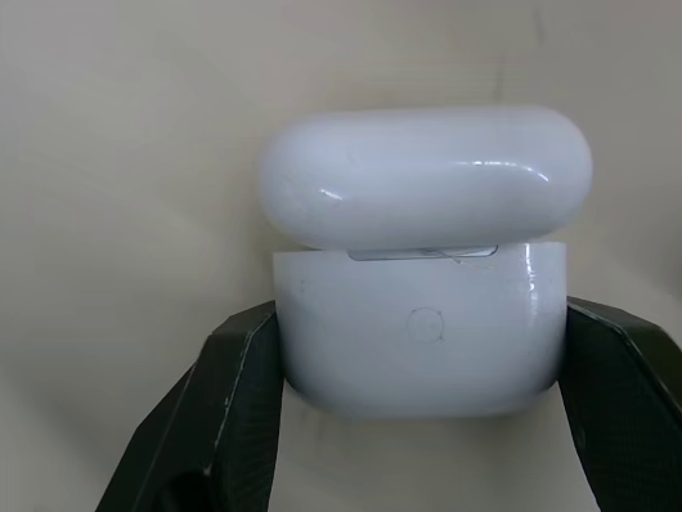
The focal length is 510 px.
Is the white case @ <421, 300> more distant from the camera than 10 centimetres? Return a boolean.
False
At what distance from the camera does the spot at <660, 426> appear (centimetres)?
6.1 centimetres.
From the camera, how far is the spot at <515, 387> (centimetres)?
8.0 centimetres.
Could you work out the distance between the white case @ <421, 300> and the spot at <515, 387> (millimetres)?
21 millimetres.
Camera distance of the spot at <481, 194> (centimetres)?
7.3 centimetres.
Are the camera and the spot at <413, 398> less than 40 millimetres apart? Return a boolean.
False
